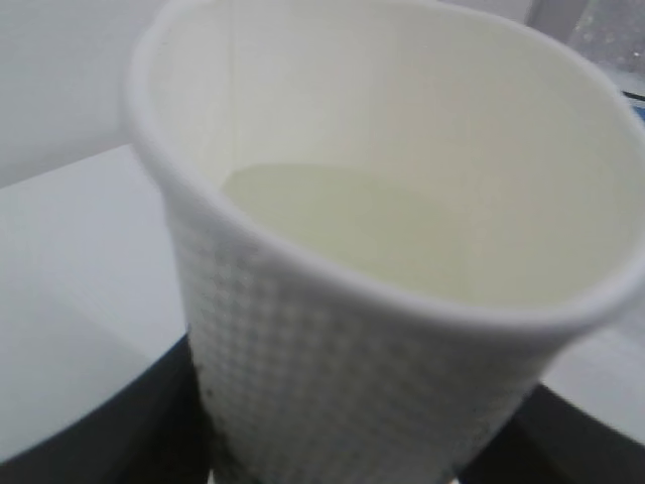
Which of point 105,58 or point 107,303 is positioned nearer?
point 107,303

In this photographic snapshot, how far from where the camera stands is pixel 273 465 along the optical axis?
77 mm

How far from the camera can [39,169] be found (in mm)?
331

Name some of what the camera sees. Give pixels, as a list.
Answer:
- paper cup [353, 383]

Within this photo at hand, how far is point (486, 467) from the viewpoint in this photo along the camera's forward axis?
0.080 meters

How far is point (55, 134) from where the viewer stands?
33.0 centimetres

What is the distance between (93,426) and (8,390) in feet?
0.504

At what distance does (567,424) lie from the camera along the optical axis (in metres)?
0.071

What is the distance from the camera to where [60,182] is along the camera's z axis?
0.305 meters

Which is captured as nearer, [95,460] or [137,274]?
[95,460]

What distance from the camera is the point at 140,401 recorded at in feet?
0.242

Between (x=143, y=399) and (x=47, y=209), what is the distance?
0.248m

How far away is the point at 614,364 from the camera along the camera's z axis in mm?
283

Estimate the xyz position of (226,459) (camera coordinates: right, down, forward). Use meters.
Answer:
(-0.017, 0.041, 0.087)

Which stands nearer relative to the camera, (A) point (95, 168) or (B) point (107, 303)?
(B) point (107, 303)

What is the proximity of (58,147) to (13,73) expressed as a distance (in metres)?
0.060

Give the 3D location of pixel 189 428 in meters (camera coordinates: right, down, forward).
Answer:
(-0.022, 0.034, 0.084)

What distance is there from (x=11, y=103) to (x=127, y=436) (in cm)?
29.4
